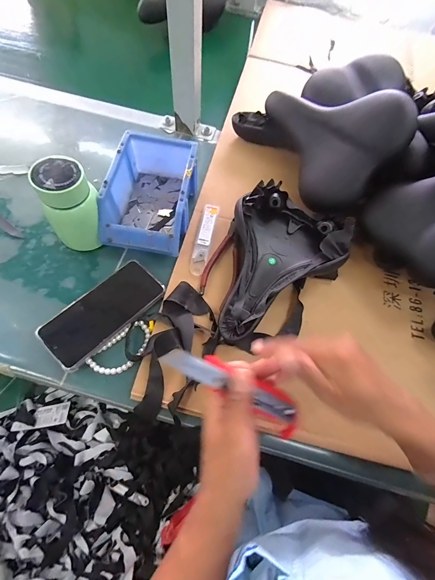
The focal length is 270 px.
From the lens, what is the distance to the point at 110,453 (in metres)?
0.916

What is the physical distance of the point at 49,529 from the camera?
768mm

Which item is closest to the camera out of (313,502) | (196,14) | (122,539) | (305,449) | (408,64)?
(305,449)

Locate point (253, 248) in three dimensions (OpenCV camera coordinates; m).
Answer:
(0.050, -0.058, 0.388)

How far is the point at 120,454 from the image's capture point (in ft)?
3.022

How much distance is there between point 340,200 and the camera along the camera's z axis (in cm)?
42.8

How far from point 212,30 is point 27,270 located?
2.808 feet

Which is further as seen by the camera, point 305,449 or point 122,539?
point 122,539

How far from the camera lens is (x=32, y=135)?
1.744 ft

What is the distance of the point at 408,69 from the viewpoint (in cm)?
71.2

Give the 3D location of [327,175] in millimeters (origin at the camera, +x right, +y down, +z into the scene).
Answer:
(170, -176, 428)

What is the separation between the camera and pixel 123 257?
427 millimetres

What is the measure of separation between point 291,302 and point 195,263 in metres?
0.155

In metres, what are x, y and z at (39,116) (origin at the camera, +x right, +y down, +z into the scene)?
(-0.355, -0.346, 0.554)

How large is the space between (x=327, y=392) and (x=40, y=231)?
471 mm

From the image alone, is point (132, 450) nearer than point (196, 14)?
No

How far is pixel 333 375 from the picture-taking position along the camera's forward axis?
0.234m

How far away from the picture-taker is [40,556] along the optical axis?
2.518 ft

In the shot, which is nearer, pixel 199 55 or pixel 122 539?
pixel 199 55

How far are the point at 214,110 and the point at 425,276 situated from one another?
911 mm

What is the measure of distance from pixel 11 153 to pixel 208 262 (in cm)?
43.4

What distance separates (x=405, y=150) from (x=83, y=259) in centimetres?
49.4

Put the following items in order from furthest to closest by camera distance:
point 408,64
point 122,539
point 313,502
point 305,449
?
point 122,539, point 408,64, point 313,502, point 305,449
